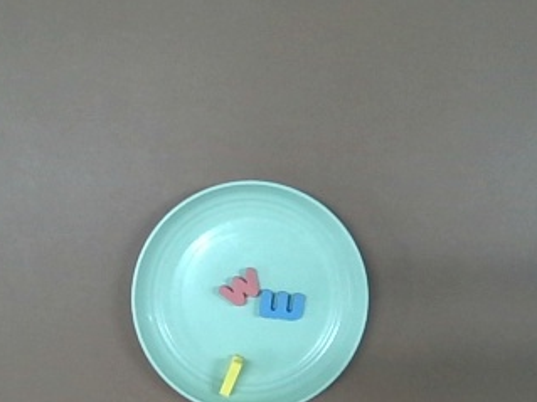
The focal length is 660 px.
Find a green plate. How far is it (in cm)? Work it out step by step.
Pixel: (231, 227)
Endpoints: (132, 298), (367, 298)
Apparent size = 367 - 132 = 235 px
True size ≈ 20.0 cm
Distance = focal length · true size / apparent size = 660 · 20.0 / 235 = 56.2 cm
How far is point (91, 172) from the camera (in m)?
0.564
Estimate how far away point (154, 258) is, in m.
0.555
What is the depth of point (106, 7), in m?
0.548
